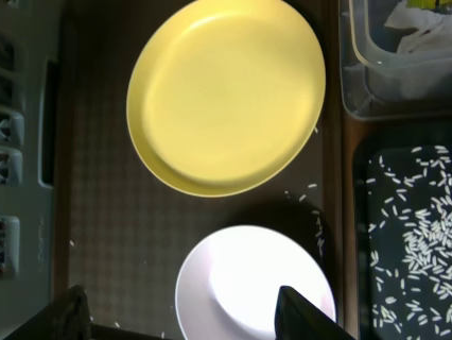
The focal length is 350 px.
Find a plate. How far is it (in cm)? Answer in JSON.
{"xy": [227, 89], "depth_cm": 32.3}
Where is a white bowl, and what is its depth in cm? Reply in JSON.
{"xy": [246, 260], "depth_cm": 29.8}
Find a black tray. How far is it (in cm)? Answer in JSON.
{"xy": [392, 143], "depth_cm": 26.0}
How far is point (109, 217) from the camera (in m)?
0.376
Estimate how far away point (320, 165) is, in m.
0.282
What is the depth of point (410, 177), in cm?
25.4
